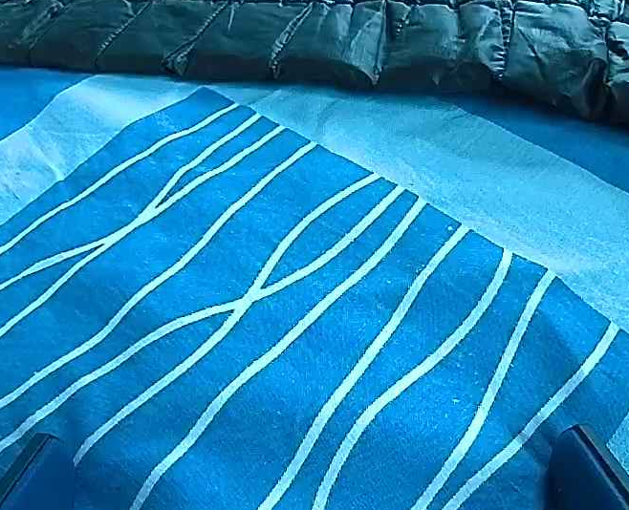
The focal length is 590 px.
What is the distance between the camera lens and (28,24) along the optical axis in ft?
0.737

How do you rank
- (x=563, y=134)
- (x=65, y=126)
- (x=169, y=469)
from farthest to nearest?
(x=65, y=126) → (x=563, y=134) → (x=169, y=469)

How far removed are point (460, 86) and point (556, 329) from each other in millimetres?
89

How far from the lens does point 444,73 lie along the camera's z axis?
0.565 feet

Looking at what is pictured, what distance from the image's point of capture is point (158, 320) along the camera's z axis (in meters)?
0.126

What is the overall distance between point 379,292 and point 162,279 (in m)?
0.050

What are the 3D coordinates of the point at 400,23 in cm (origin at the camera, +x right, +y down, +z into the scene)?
(2.9, -8.0, 19.0)

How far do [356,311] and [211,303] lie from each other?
3.2cm

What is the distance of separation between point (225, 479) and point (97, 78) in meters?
0.162

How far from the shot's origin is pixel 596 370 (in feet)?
0.360

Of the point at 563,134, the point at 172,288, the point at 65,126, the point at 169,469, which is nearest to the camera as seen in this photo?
the point at 169,469

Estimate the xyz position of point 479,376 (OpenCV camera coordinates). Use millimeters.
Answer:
(33, 24, 113)

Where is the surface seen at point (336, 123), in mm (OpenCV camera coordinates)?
(6, -39, 170)

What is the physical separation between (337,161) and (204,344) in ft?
0.213

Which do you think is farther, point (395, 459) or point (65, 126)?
point (65, 126)

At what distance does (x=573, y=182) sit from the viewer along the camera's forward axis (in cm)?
14.6

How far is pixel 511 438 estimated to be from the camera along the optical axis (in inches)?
4.10

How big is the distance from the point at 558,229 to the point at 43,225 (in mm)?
136

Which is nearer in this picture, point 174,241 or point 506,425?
point 506,425

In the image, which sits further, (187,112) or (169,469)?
(187,112)

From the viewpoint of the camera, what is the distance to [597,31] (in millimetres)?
171

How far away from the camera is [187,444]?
106 mm

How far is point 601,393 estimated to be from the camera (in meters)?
0.106
